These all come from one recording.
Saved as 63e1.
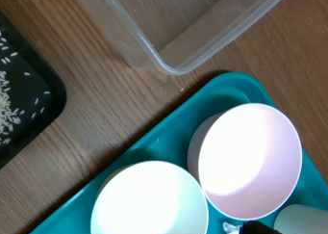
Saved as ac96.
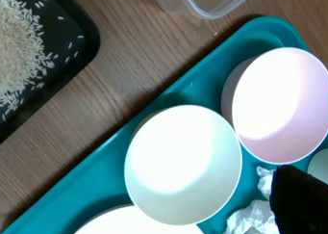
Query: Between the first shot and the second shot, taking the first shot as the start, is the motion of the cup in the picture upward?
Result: Yes.
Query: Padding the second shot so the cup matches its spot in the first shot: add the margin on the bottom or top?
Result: Top.
